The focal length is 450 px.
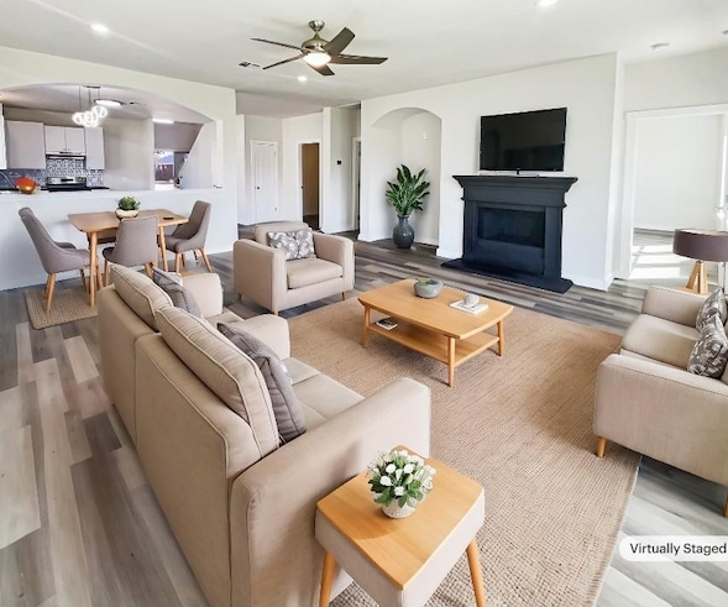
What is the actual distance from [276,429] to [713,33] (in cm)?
559

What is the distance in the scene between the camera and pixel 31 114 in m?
8.84

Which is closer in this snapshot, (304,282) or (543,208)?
(304,282)

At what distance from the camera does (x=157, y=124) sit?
33.3 ft

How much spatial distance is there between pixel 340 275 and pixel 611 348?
2.63 m

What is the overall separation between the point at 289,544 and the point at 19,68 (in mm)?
6193

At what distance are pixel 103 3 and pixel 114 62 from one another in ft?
7.08

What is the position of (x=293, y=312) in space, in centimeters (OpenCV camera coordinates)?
(-74, 9, 475)

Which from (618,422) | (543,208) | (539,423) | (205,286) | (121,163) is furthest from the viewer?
(121,163)

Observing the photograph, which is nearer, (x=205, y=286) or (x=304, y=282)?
(x=205, y=286)

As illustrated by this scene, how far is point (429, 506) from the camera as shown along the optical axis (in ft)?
4.32

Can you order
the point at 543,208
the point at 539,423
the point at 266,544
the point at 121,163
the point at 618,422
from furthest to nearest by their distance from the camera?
the point at 121,163 > the point at 543,208 > the point at 539,423 > the point at 618,422 > the point at 266,544

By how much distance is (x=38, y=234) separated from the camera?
14.3ft

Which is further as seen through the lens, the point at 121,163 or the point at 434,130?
the point at 121,163

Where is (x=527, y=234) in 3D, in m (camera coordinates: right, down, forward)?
(2.25, -0.96, 6.24)

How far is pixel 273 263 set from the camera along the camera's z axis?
4.17m

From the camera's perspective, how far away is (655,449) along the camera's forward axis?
6.96 feet

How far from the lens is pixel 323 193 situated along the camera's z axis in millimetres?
9650

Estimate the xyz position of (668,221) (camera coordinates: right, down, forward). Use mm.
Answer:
(6723, -1805, 9980)

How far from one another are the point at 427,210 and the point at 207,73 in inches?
172

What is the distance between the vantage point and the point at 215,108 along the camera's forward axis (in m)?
6.92

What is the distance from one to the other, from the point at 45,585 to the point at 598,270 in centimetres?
585

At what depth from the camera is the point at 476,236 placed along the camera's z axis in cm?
676
